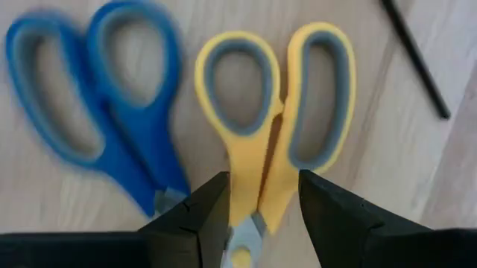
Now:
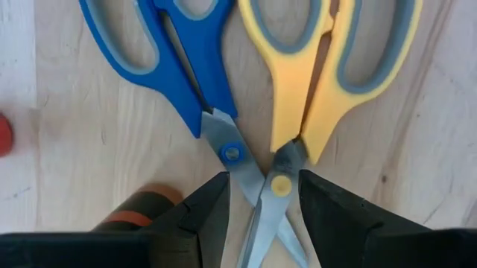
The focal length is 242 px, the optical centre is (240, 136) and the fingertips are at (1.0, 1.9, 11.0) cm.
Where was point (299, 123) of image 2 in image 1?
[256, 199]
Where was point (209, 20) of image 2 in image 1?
[155, 106]
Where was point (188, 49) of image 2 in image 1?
[137, 135]
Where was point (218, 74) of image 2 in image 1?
[170, 156]
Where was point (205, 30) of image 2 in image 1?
[151, 115]
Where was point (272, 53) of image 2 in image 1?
[227, 134]
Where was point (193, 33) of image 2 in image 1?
[141, 121]
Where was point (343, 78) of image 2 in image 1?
[295, 155]
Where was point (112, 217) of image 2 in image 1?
out of view
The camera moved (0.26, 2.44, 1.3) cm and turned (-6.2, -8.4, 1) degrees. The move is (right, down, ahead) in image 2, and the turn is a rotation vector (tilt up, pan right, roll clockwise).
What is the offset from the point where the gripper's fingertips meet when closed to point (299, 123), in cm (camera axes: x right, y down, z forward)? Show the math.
In image 1: (256, 199)
Lens distortion: small
Corrected for the turn = (256, 199) rotated by (6.2, 8.4, -1) degrees = (292, 172)
Shift in y = 172 − 123 = 49 px
Pixels from centre = 172 − 136 = 36 px
Depth = (focal length × move down − pixels from centre × move ahead) ÷ shift = (242 × 2.44 − 36 × 1.3) ÷ 49 = (590.48 − 46.8) ÷ 49 = 543.68 ÷ 49 = 11.1 cm
Right of the camera = (x − centre x) × depth ÷ focal length = (299 − 240) × 11.1 ÷ 242 = 2.7 cm
Down from the camera = (y − centre y) × depth ÷ focal length = (123 − 136) × 11.1 ÷ 242 = -0.6 cm
From the fingertips = (right, down, depth) − fingertips = (2.7, -0.6, 11.1) − (1.0, 1.9, 11.0) = (1.7, -2.5, 0.1) cm
Is that point where the fingertips would close? no
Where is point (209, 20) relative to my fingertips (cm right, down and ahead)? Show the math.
In image 1: (155, 106)
Lens distortion: small
Corrected for the turn = (155, 106) rotated by (6.2, 8.4, -1) degrees = (191, 82)
Shift in y = 82 − 20 = 62 px
Pixels from centre = 82 − 136 = -54 px
Depth = (focal length × move down − pixels from centre × move ahead) ÷ shift = (242 × 2.44 − (-54) × 1.3) ÷ 62 = (590.48 − (-70.2)) ÷ 62 = 660.68 ÷ 62 = 10.7 cm
Right of the camera = (x − centre x) × depth ÷ focal length = (209 − 240) × 10.7 ÷ 242 = -1.4 cm
Down from the camera = (y − centre y) × depth ÷ focal length = (20 − 136) × 10.7 ÷ 242 = -5.1 cm
From the fingertips = (right, down, depth) − fingertips = (-1.4, -5.1, 10.7) − (1.0, 1.9, 11.0) = (-2.4, -7.0, -0.3) cm
Is that point where the fingertips would close? no
